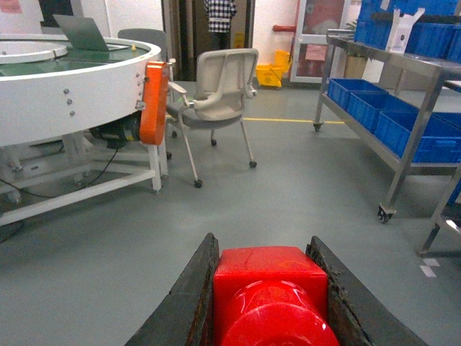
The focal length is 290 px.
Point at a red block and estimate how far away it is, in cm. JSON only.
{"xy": [268, 292], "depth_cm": 7.2}
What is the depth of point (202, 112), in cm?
180.3
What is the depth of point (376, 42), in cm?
206.2
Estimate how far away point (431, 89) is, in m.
1.331
